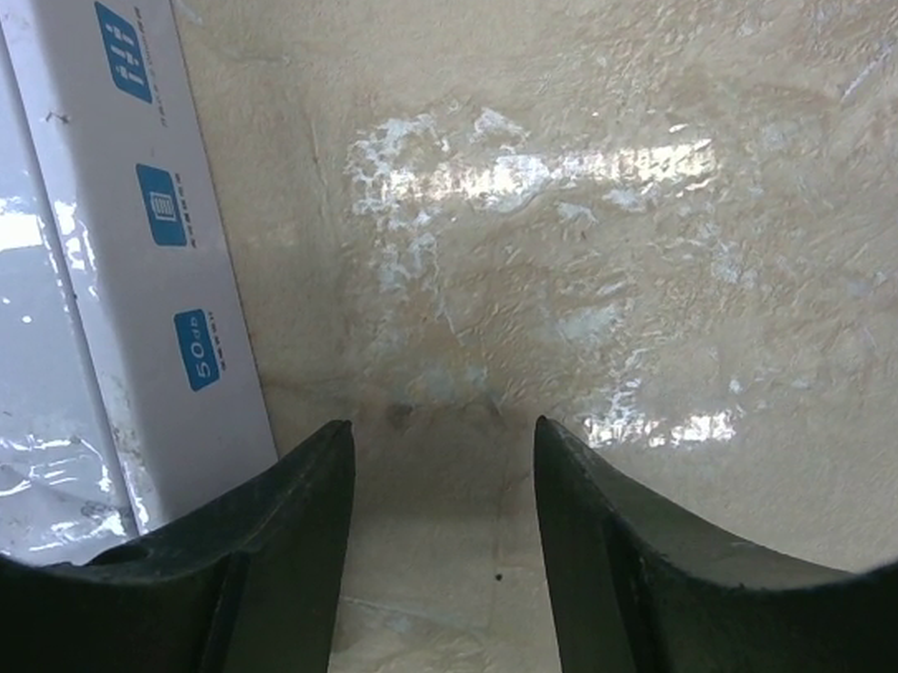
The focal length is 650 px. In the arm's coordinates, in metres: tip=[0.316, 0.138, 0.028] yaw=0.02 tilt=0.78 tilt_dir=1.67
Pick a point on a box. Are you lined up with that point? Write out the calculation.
Box: pixel (108, 412)
Where the gripper would land, going straight down: (446, 419)
Offset right in the image ≈ -0.051 m
Offset up in the image ≈ 0.013 m
Image right, in the arm's axes = (cos(yaw), sin(yaw)) = (cos(0.02), sin(0.02)) = (1.000, 0.020)
Image up, in the arm's axes = (-sin(yaw), cos(yaw)) = (-0.020, 1.000)
Move = offset right × image right + offset up × image up = -0.051 × (1.000, 0.020) + 0.013 × (-0.020, 1.000) = (-0.051, 0.012) m
Target = tip + move = (0.316, 0.138) + (-0.051, 0.012) = (0.265, 0.150) m
Distance to move = √((-0.051)² + 0.012²) = 0.052 m
Lined up (within 0.02 m)? 0.052 ≥ 0.02, so no
